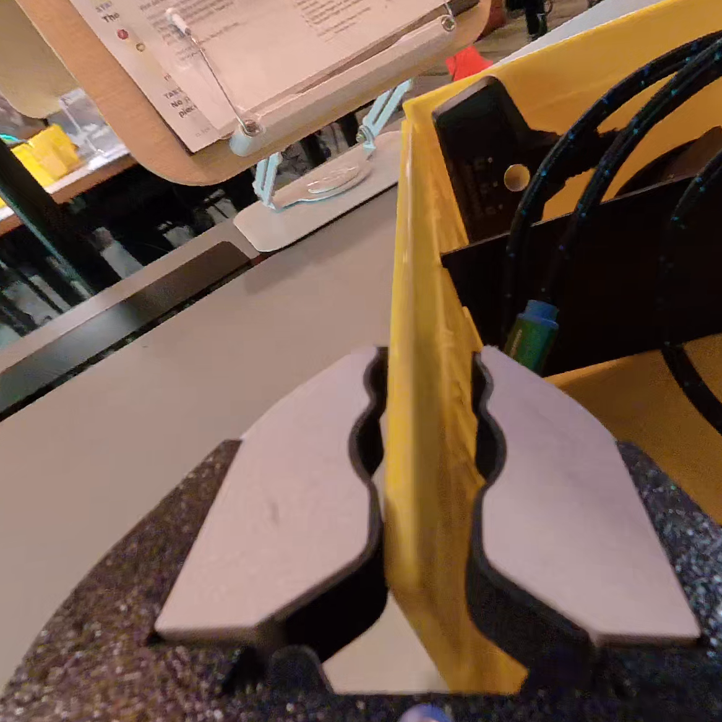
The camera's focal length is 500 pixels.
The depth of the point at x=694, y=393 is 155 mm.
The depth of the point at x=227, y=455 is 93 mm.
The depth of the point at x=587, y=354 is 207 mm.
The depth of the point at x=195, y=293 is 494 mm.
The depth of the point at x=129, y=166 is 1579 mm.
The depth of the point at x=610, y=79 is 271 mm.
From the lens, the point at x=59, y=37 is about 380 mm away.
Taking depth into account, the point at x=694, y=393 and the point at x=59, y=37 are 442 mm apart.
